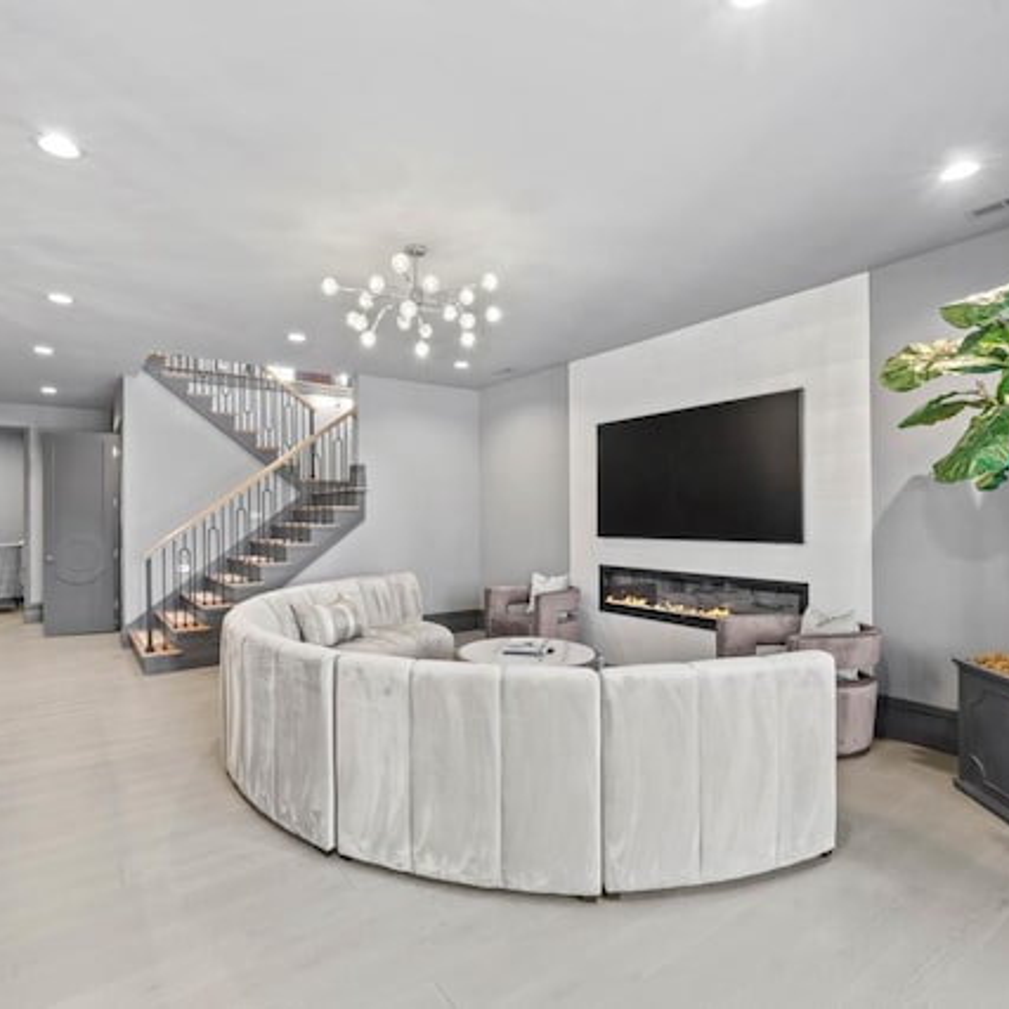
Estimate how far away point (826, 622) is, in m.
4.11
